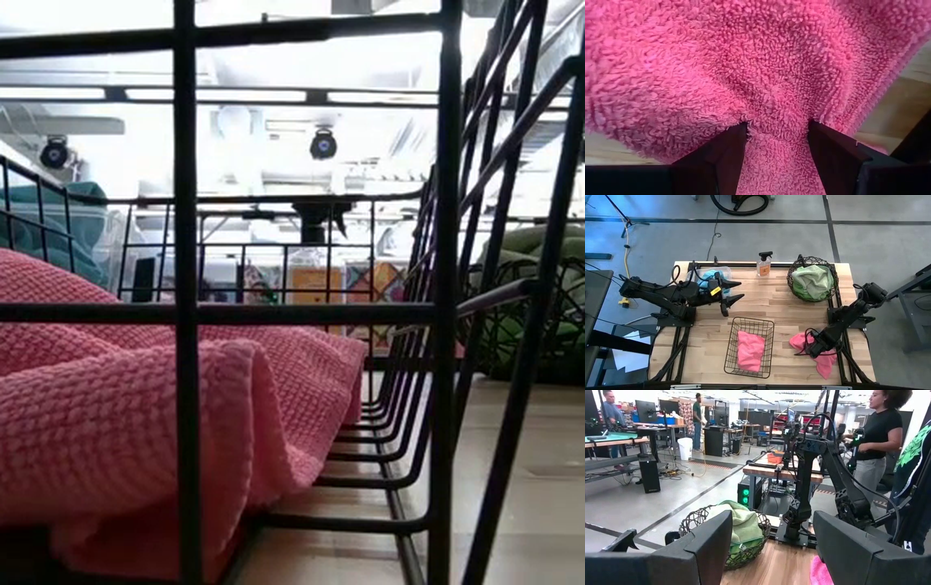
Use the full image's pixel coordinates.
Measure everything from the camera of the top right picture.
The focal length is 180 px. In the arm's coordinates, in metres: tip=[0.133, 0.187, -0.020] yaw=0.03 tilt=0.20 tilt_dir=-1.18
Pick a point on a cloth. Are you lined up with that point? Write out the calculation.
Cloth: pixel (777, 135)
Going straight down, the gripper lands at: (778, 127)
Offset right in the image ≈ -0.001 m
Offset up in the image ≈ -0.002 m
Image right, in the arm's axes = (cos(yaw), sin(yaw)) = (cos(0.03), sin(0.03)) = (1.000, 0.030)
Image up, in the arm's axes = (-sin(yaw), cos(yaw)) = (-0.030, 1.000)
Move = offset right × image right + offset up × image up = -0.001 × (1.000, 0.030) + (-0.002) × (-0.030, 1.000) = (-0.001, -0.002) m
New position = tip + move = (0.133, 0.187) + (-0.001, -0.002) = (0.132, 0.185) m
Distance to move = √((-0.001)² + (-0.002)²) = 0.002 m
Lined up (within 0.02 m)? 0.002 < 0.02, so yes
